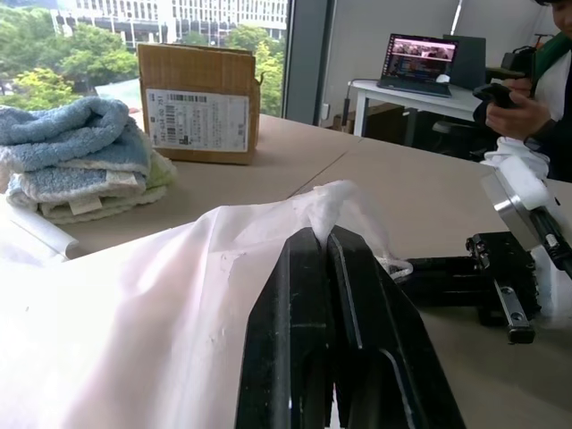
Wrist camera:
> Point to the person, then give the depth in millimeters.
column 547, row 84, 951mm
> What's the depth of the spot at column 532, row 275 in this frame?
Approx. 191mm.
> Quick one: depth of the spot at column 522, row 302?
Approx. 190mm.
